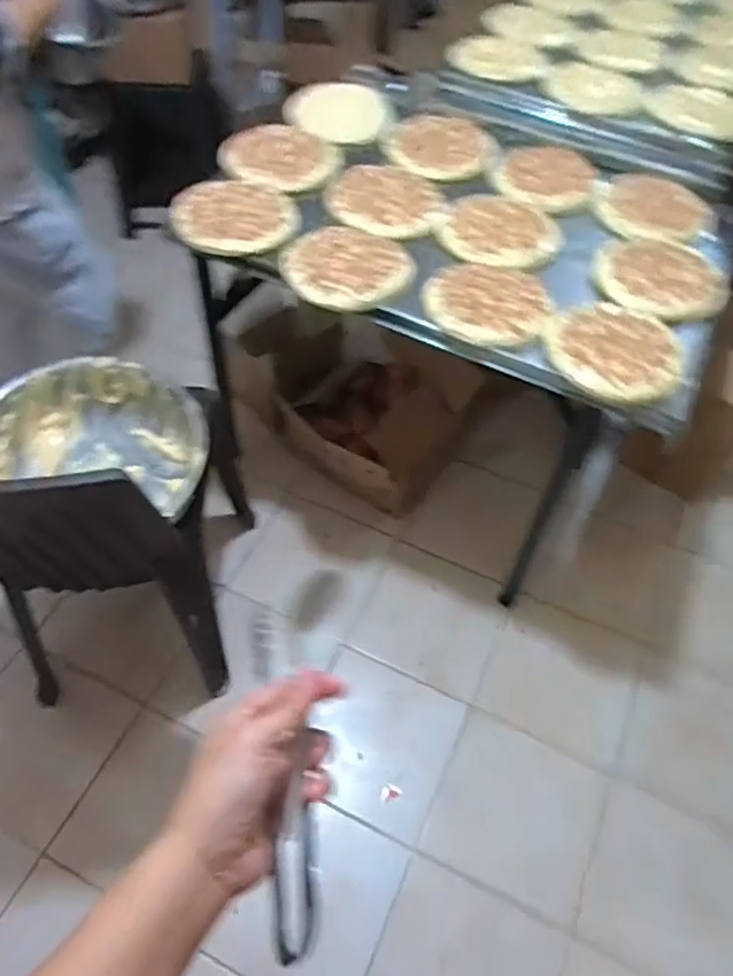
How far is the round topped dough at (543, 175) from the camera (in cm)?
134.5
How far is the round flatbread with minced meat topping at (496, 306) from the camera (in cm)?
110.9
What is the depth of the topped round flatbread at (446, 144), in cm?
139.3
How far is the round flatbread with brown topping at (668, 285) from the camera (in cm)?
116.4
